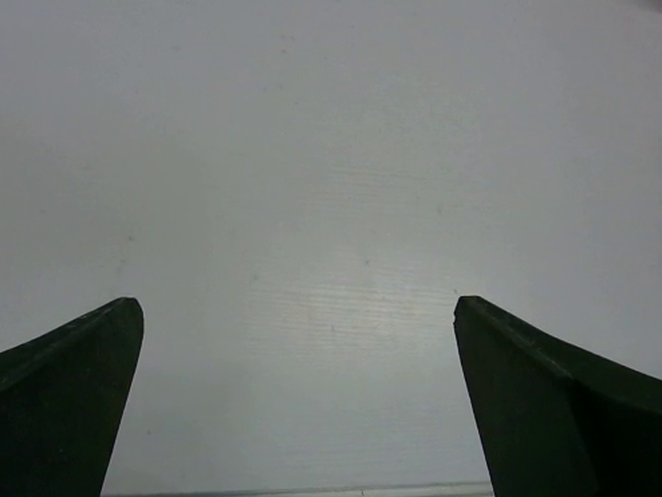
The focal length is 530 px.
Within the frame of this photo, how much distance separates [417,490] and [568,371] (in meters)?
0.30

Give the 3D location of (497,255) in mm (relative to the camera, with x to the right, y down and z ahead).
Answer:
(131, 5, 415)

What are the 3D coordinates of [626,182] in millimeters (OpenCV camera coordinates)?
(261, -58, 466)

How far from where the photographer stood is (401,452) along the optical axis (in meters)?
0.36

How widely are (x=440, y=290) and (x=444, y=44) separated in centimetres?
20.8

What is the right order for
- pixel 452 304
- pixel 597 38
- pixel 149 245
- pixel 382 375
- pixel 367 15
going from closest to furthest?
pixel 149 245 < pixel 382 375 < pixel 452 304 < pixel 367 15 < pixel 597 38

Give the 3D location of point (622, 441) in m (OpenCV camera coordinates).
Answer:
(0.039, 0.026, 0.070)

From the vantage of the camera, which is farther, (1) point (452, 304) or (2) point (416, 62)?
(2) point (416, 62)

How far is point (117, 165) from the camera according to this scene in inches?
13.74

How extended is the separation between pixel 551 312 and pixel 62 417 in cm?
39.0

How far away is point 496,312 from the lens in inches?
4.96

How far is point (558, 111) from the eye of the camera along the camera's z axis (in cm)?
46.2

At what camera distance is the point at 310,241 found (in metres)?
0.38

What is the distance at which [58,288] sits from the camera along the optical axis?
323 millimetres

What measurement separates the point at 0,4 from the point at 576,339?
0.49 meters

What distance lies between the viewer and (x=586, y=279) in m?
0.43

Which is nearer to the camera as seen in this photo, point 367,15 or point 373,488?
point 373,488

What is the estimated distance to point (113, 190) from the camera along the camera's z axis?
0.34 m

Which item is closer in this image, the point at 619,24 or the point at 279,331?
the point at 279,331

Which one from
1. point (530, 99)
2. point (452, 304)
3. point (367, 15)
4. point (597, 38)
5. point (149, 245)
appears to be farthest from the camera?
point (597, 38)

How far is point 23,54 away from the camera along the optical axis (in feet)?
1.14

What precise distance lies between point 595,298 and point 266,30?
340 millimetres

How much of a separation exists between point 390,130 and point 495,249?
12.5 cm
